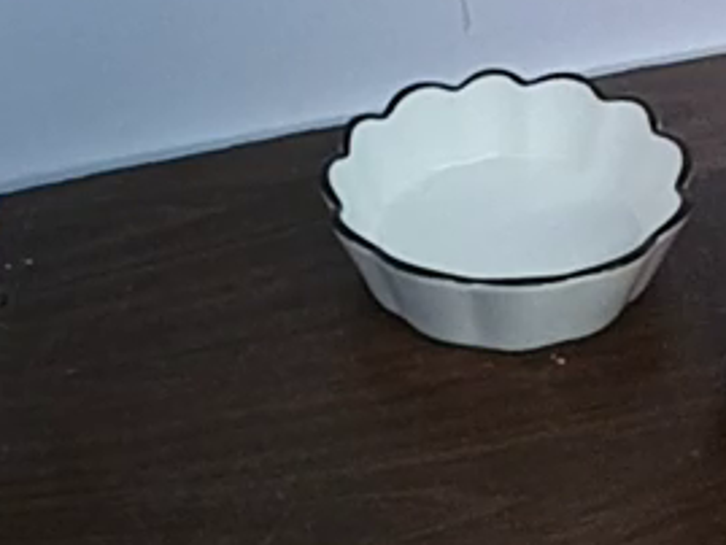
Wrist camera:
Point [136, 47] sits 45 cm from the camera.
Straight-line distance, point [578, 222] to point [352, 395]: 12 cm.
From the lens, point [352, 395] is about 32 cm away.
Along the camera's viewing axis, point [381, 160] is 38 cm out.
Of point [578, 222] and point [176, 79], the shallower in depth is point [578, 222].
The distance from point [381, 160] to point [665, 362] is 14 cm.
Along the camera's viewing axis, point [665, 362] is 31 cm out.
The segment joining point [125, 79] and point [136, 47] has a length of 2 cm.
